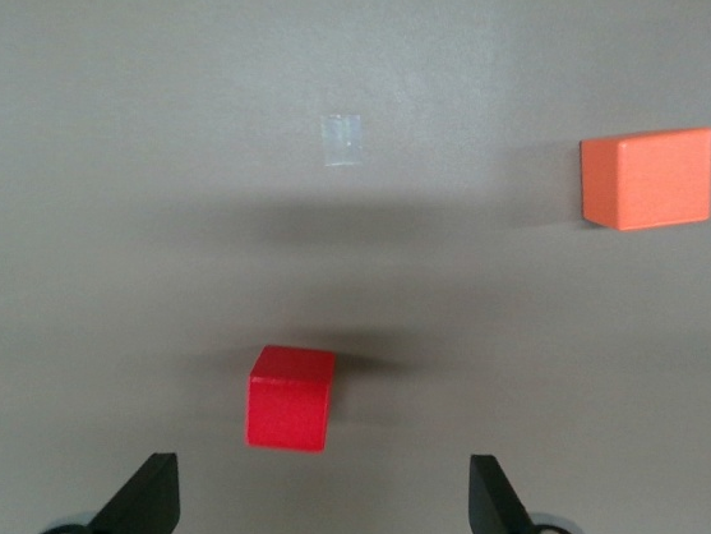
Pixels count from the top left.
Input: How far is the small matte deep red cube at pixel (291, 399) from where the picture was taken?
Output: ~29.5 centimeters.
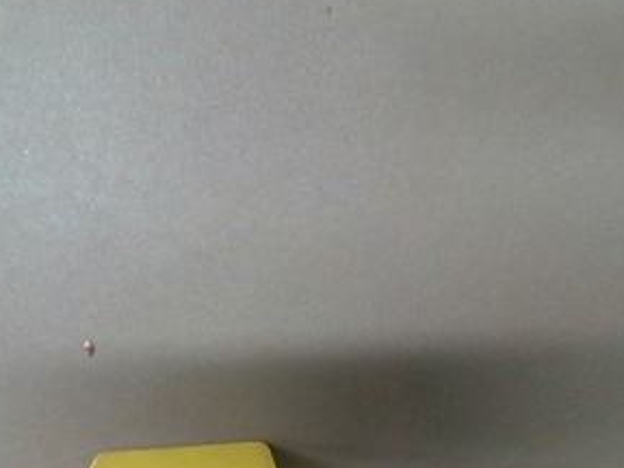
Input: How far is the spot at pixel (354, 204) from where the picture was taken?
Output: ~24.1 centimeters.
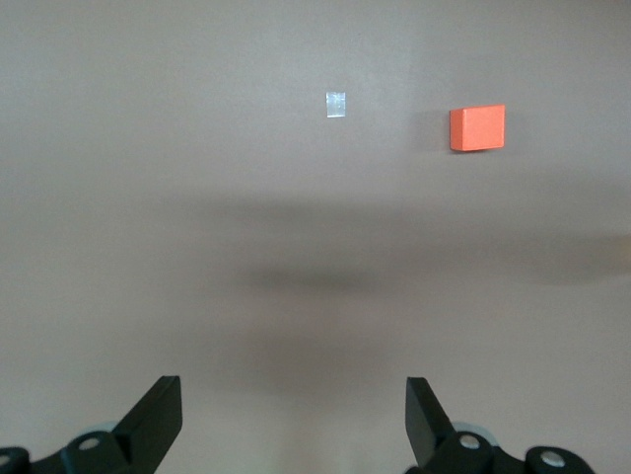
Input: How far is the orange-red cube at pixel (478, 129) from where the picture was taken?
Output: ~45.2 centimeters.
